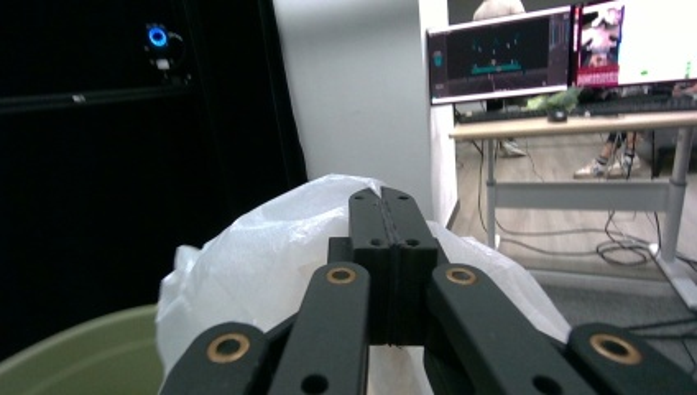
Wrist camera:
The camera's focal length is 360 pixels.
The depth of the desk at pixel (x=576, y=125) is 127 cm.
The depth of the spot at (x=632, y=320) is 133 cm.
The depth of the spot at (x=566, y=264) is 171 cm.
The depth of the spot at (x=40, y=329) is 112 cm.
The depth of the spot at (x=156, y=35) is 135 cm.
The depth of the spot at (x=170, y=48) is 139 cm.
